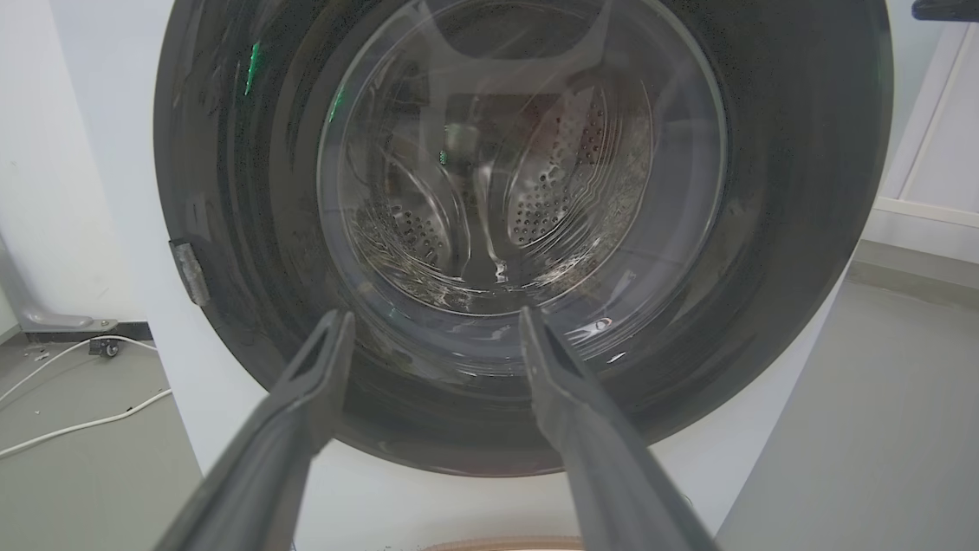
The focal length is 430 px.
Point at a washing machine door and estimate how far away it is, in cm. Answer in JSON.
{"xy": [795, 211], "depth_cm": 30.5}
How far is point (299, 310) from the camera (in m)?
0.334
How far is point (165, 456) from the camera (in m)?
0.730
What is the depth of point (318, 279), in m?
0.337
